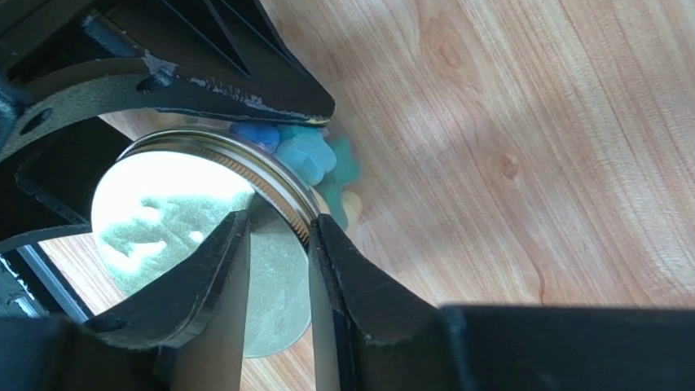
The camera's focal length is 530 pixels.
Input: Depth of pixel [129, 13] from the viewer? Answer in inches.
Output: 5.0in from the camera.
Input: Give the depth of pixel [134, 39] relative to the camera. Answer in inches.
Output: Roughly 4.5in.
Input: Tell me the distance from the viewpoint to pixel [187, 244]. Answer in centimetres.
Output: Looks like 16.0cm.
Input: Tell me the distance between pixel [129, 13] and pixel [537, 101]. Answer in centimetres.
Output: Estimated: 13.0cm.
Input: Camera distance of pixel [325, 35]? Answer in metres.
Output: The camera is 0.188m from pixel [325, 35].
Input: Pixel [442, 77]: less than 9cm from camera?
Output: No.
